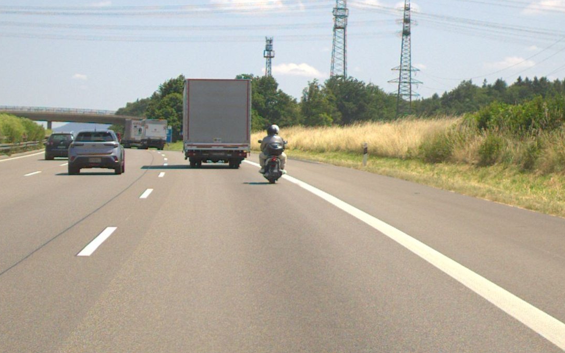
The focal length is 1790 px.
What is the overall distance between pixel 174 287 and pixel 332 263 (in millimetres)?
3387

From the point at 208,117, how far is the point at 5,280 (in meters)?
51.1

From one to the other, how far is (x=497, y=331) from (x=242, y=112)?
55422 mm

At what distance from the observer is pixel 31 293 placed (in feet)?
53.0

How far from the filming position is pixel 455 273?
1862 cm

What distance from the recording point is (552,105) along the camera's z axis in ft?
195

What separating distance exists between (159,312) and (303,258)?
231 inches

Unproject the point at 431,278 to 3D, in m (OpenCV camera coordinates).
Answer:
(1.49, 1.02, 17.92)

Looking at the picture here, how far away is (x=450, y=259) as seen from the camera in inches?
800

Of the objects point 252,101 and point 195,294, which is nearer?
point 195,294

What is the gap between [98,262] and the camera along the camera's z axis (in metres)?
19.8

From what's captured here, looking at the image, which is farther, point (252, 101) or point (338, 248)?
point (252, 101)

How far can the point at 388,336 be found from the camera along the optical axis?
1293cm

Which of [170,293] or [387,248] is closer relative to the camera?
[170,293]

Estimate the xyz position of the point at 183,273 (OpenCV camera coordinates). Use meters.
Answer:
(-1.02, 0.99, 18.39)

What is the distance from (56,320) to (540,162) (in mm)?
41103

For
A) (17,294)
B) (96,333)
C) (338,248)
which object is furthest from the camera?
(338,248)

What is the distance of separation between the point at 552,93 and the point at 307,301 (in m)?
45.6

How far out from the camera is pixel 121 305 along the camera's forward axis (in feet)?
49.1

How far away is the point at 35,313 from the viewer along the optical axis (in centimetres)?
1433

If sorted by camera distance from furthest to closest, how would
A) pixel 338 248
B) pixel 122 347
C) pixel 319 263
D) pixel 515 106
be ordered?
pixel 515 106 > pixel 338 248 > pixel 319 263 > pixel 122 347

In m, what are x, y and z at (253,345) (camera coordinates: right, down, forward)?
(-0.20, 1.16, 12.39)

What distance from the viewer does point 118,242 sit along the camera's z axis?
22.9 meters
